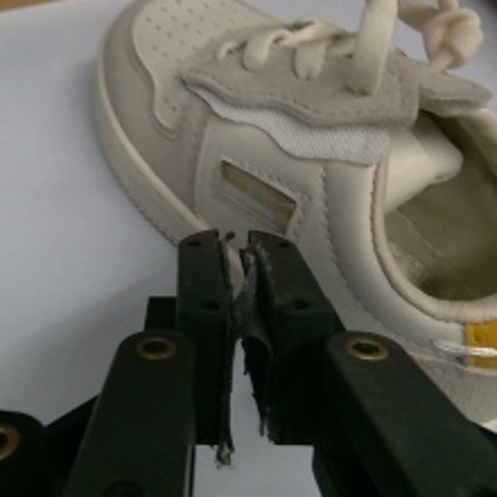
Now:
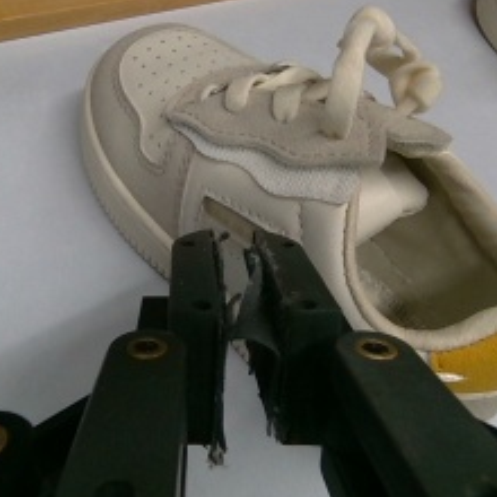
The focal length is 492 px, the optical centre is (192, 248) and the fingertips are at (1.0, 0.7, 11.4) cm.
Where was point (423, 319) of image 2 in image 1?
[455, 293]
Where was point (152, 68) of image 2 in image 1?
[167, 29]
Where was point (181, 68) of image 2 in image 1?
[198, 29]
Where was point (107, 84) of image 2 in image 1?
[120, 48]
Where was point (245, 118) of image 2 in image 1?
[264, 76]
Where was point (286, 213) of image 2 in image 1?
[309, 176]
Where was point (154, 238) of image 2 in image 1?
[170, 208]
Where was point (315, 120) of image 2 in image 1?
[340, 76]
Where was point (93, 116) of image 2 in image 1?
[106, 81]
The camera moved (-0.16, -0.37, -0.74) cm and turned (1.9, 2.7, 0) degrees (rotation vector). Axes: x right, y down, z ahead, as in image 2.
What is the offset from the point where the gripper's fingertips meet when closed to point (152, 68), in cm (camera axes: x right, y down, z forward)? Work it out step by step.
Same point in image 1: (167, 29)
Lens distortion: small
With the camera's turn undone = (167, 29) rotated by (-1.9, -2.7, 0) degrees = (144, 48)
Shift in y = 48 - 68 = -20 px
Pixels from centre = 48 - 248 = -200 px
Depth = (focal length × move down - pixels from centre × move ahead) / shift = (492 × (-0.37) - (-200) × (-0.74)) / (-20) = (-182.04 - 148) / (-20) = -330.04 / (-20) = 16.5 cm
Right of the camera = (x - centre x) × depth / focal length = (152 - 192) × 16.5 / 492 = -1.3 cm
Down from the camera = (y - centre y) × depth / focal length = (68 - 248) × 16.5 / 492 = -6.0 cm
From the fingertips = (right, down, depth) - fingertips = (-1.3, -6.0, 16.5) - (1.0, 0.7, 11.4) = (-2.3, -6.7, 5.1) cm
Between the fingers? no
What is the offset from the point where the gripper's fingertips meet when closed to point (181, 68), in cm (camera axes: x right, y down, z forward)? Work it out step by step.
Same point in image 1: (198, 29)
Lens distortion: small
With the camera's turn undone = (198, 29) rotated by (-1.9, -2.7, 0) degrees = (175, 48)
Shift in y = 48 - 68 = -20 px
Pixels from centre = 48 - 248 = -200 px
Depth = (focal length × move down - pixels from centre × move ahead) / shift = (492 × (-0.37) - (-200) × (-0.74)) / (-20) = (-182.04 - 148) / (-20) = -330.04 / (-20) = 16.5 cm
Right of the camera = (x - centre x) × depth / focal length = (181 - 192) × 16.5 / 492 = -0.4 cm
Down from the camera = (y - centre y) × depth / focal length = (68 - 248) × 16.5 / 492 = -6.0 cm
From the fingertips = (right, down, depth) - fingertips = (-0.4, -6.0, 16.5) - (1.0, 0.7, 11.4) = (-1.4, -6.7, 5.1) cm
Between the fingers? no
